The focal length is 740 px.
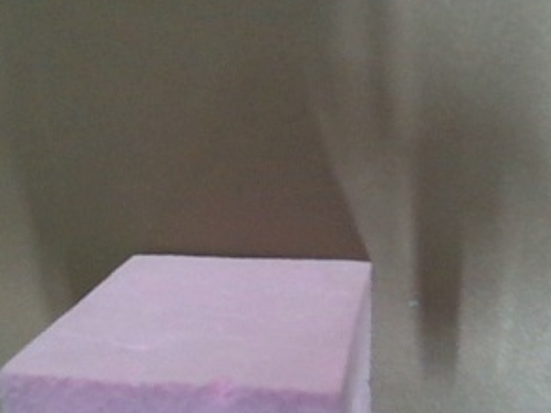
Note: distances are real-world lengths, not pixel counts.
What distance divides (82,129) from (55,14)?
0.089 feet

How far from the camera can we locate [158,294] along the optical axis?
156 millimetres

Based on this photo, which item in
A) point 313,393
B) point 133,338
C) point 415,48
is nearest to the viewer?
point 313,393

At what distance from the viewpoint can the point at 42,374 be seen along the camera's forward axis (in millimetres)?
122

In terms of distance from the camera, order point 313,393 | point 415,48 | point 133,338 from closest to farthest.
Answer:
point 313,393
point 133,338
point 415,48

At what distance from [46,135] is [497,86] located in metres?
0.106

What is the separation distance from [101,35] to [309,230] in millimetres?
66

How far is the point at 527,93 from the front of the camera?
0.154m

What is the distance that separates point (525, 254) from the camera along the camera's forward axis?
164 millimetres

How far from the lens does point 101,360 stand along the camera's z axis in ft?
0.412

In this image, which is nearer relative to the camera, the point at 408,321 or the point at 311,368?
the point at 311,368

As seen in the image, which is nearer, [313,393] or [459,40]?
[313,393]

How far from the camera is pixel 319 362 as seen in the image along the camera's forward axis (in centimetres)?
12.3

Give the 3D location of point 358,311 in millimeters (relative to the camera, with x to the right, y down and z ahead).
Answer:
(17, 21, 145)

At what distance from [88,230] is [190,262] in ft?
0.096

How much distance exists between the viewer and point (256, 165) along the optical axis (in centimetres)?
17.2

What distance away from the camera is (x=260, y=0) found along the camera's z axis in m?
0.161

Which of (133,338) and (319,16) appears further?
(319,16)

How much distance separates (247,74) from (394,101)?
0.034 metres

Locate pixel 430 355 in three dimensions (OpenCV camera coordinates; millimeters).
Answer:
(38, 36, 175)

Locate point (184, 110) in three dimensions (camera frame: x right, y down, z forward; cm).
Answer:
(-2.1, -2.2, 17.2)

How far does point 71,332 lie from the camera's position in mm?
138

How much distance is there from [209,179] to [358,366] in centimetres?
5.8
